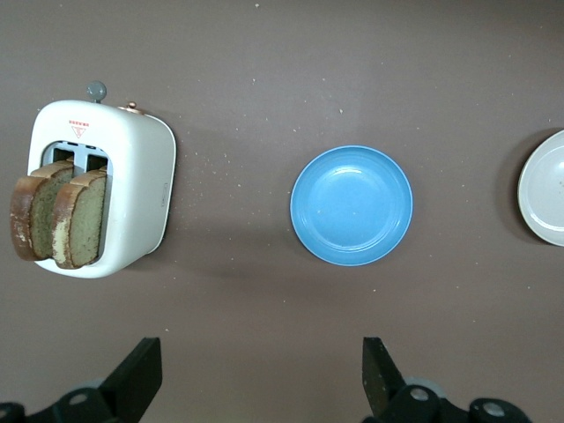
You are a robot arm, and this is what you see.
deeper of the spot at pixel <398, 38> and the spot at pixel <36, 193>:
the spot at pixel <398, 38>
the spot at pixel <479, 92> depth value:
54.8 cm
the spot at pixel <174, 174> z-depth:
57.0 cm
